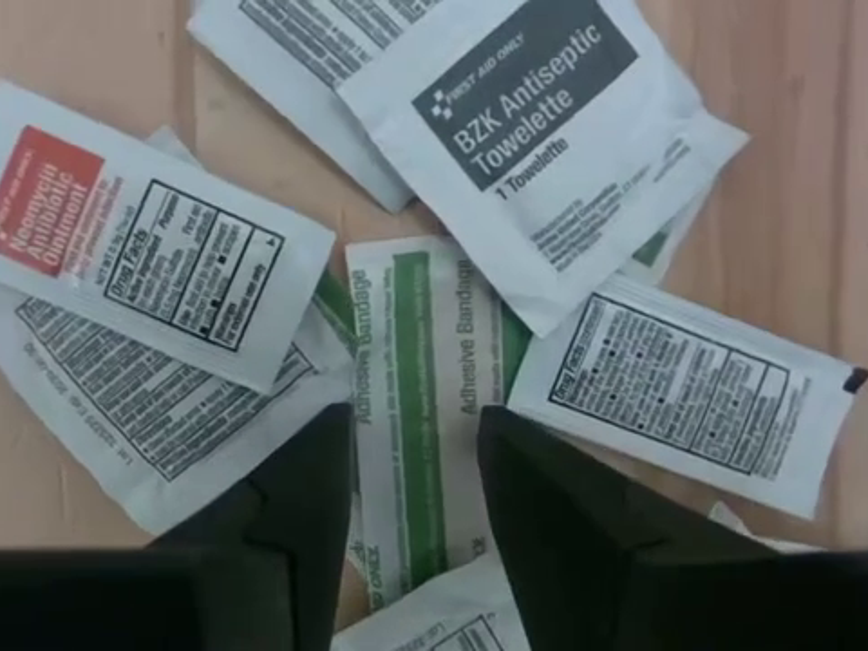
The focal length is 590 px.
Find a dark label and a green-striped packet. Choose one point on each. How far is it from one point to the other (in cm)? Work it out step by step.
Dark label: at (498, 105), depth ≈ 10.0 cm
Green-striped packet: at (442, 340), depth ≈ 10.4 cm
Offset across the image ≈ 4.1 cm
Depth offset = 10.4 − 10.0 = 0.4 cm
Total distance = √(offset across the image² + depth offset²) = √(4.1² + 0.4²) = 4.1 cm
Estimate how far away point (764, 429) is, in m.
0.11
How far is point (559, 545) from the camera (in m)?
0.07
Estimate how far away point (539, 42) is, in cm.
9.9
